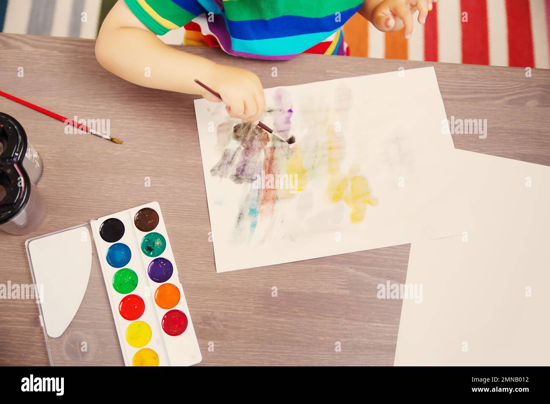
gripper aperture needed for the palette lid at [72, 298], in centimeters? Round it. About 7 cm.
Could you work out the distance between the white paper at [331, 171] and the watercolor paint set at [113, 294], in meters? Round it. I get 0.29 m.
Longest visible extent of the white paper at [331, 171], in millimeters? Looks like 300 mm.
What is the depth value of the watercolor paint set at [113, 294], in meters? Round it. 0.63 m.
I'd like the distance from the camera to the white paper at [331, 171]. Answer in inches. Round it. 27 in.
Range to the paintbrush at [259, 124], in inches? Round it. Roughly 26 in from the viewpoint.
